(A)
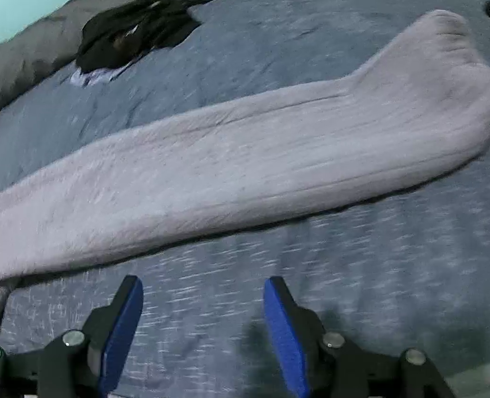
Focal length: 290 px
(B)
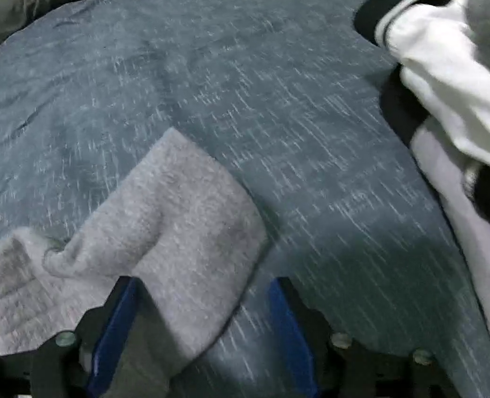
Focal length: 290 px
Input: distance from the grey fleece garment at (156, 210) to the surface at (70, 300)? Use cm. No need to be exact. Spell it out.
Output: Six centimetres
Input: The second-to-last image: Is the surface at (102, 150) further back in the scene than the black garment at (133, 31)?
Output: No
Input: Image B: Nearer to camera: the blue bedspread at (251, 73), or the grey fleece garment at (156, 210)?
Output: The grey fleece garment
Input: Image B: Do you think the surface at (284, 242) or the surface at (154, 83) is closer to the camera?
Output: The surface at (284, 242)
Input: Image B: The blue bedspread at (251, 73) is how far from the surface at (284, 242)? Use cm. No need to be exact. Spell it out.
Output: Fourteen centimetres
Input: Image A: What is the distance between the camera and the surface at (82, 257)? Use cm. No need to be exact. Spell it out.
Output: Twenty-three centimetres
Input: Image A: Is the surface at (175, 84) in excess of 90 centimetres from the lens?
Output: No
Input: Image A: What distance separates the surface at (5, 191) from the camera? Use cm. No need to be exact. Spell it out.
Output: Thirty-five centimetres
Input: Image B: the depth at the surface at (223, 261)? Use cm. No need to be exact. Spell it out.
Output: Twelve centimetres
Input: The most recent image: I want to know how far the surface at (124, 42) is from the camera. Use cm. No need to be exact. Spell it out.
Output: Twenty-seven centimetres
